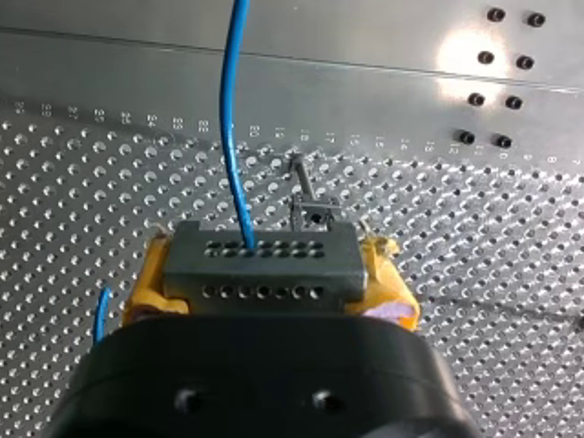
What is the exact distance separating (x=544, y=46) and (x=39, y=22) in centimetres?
37.2

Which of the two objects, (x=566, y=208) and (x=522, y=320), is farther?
(x=522, y=320)

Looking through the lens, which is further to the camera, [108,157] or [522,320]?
[522,320]

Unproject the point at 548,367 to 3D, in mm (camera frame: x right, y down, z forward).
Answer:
(241, 140, 530)

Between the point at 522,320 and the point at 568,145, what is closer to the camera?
the point at 568,145

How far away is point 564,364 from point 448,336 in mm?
119

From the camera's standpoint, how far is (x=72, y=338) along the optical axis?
1.594 feet

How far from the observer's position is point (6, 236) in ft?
1.466

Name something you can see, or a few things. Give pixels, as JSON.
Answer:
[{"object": "grey connector", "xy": [261, 261]}, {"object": "blue cable", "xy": [230, 117]}]

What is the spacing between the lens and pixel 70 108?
1.353 feet

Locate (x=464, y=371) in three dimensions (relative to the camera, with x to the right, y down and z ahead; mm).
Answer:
(163, 144, 527)

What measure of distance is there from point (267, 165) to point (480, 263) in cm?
20.6

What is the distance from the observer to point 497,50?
41.9 cm

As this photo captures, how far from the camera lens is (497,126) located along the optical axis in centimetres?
44.1

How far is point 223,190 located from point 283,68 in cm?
10.8

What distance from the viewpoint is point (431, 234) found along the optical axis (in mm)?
471

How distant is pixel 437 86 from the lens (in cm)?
42.6

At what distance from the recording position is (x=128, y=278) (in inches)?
18.41
